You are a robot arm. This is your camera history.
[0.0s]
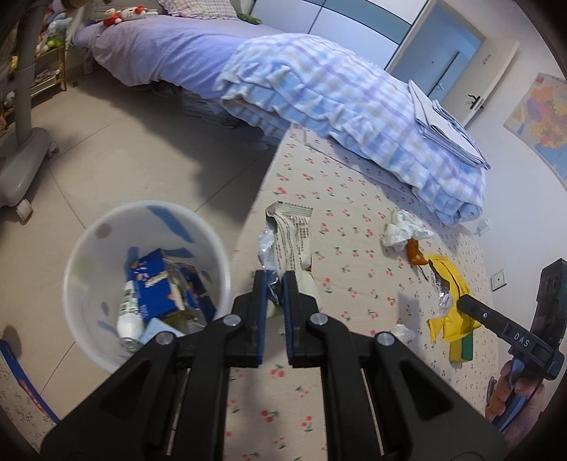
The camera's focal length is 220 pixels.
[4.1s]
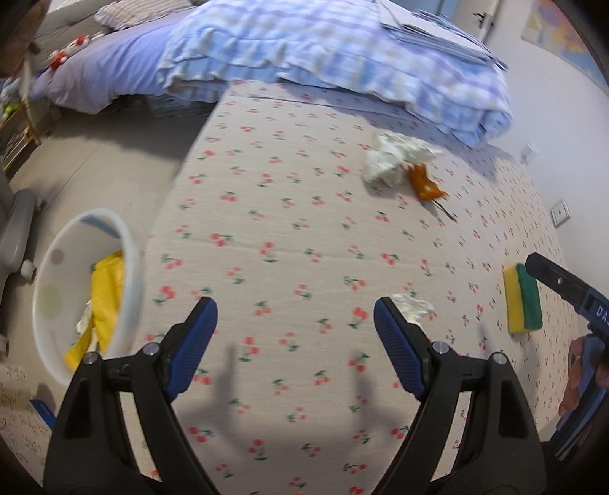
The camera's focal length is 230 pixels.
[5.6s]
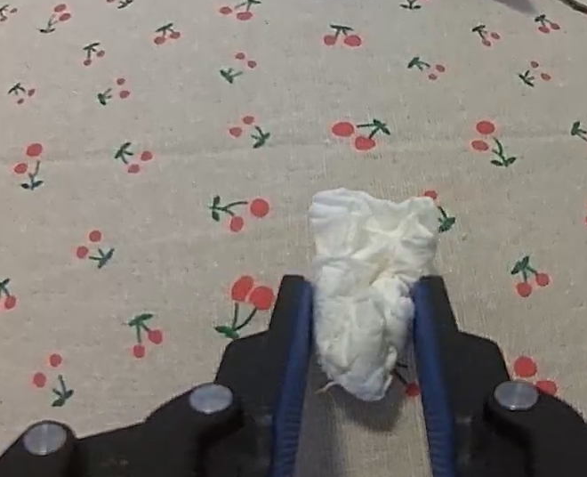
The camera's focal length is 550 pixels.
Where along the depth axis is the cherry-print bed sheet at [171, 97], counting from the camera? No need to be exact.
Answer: Its depth is about 0.18 m.
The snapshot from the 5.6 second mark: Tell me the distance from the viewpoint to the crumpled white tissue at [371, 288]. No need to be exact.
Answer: It's about 0.12 m away.
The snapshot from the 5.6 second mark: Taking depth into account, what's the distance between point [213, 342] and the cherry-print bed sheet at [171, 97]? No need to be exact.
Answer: The distance is about 0.09 m.
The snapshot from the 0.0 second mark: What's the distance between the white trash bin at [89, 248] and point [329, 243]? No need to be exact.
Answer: roughly 0.29 m
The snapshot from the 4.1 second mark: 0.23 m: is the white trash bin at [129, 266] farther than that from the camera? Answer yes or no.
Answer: No.
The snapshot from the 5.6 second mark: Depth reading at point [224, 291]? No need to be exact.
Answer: That's 0.15 m.
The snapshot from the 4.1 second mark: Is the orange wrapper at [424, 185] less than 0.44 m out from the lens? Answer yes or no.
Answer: Yes.
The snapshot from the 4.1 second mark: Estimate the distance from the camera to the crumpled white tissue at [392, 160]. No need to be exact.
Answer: It's 0.22 m away.
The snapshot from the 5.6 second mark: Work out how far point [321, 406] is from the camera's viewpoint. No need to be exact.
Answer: Around 0.13 m.
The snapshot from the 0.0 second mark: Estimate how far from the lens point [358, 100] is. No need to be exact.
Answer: Close to 0.37 m.
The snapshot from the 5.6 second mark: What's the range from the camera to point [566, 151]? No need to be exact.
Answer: Point [566, 151] sits about 0.16 m away.
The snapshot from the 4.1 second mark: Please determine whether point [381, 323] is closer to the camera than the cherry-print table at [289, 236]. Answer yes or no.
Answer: Yes.
